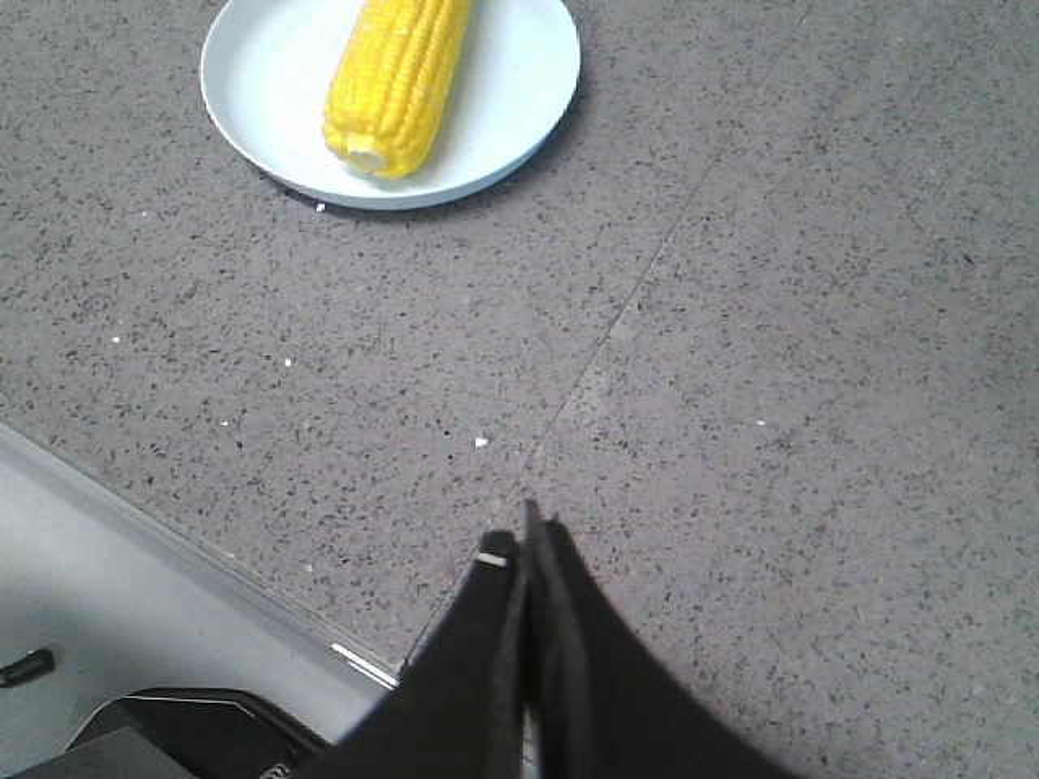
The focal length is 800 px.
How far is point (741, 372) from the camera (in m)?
0.34
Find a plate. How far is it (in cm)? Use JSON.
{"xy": [271, 52], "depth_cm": 41.5}
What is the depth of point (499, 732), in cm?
6.7
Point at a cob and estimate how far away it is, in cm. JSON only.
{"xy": [392, 81], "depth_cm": 34.8}
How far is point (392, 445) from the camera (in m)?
0.32
